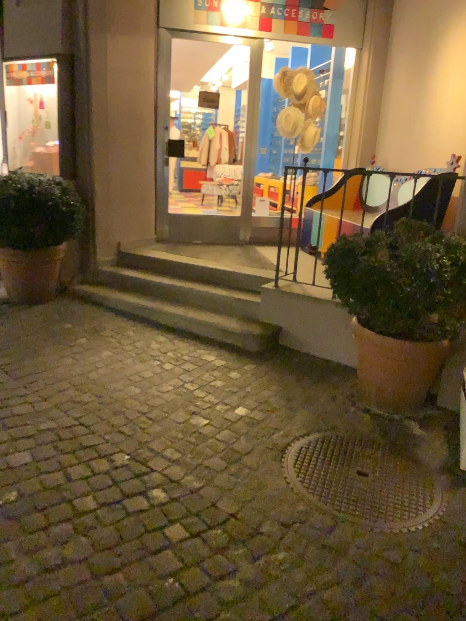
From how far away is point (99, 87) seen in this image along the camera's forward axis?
4.42 meters

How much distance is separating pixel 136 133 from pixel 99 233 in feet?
3.18

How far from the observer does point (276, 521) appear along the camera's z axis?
2016 millimetres

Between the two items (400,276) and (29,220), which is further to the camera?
(29,220)

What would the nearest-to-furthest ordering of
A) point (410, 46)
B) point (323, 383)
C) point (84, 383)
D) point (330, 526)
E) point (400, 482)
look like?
point (330, 526) → point (400, 482) → point (84, 383) → point (323, 383) → point (410, 46)

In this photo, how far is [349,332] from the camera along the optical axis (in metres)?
2.91

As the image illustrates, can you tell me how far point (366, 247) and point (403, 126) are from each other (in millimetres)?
2680

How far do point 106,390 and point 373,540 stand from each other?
1.61 metres

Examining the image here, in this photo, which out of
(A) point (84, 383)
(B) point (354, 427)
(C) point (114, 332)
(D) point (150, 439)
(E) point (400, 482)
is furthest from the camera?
(C) point (114, 332)

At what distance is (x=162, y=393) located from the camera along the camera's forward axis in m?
2.94

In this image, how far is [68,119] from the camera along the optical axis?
14.0 feet

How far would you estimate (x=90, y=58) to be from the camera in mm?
4270

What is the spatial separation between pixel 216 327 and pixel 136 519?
6.59 feet

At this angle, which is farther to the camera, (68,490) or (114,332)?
(114,332)

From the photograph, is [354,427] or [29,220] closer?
[354,427]

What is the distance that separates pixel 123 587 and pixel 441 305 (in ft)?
6.23

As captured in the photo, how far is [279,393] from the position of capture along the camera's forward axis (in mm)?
3066

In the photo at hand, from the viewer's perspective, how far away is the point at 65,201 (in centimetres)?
398

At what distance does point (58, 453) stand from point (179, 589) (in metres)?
0.91

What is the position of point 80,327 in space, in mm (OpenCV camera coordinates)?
(-1108, 174, 3771)

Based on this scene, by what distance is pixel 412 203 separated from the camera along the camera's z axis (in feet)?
12.5

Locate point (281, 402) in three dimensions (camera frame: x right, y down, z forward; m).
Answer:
(0.28, 0.57, 2.95)

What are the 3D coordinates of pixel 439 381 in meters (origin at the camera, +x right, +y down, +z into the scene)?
(1.15, 0.43, 2.88)
